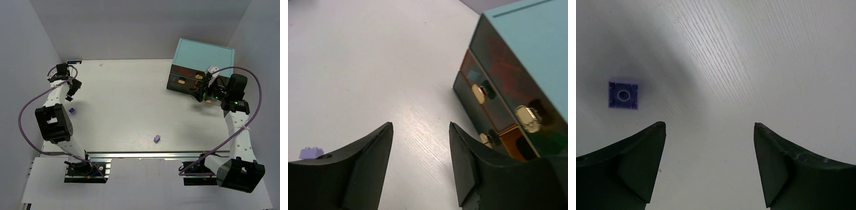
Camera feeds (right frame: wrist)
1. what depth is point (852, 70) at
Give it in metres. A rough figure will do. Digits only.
0.30
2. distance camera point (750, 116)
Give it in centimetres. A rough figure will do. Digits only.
29
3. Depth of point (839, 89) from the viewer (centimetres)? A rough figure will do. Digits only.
31
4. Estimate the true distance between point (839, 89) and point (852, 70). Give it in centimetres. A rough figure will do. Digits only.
3
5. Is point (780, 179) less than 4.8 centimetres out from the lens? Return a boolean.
False
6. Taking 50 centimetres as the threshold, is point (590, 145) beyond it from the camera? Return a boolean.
False
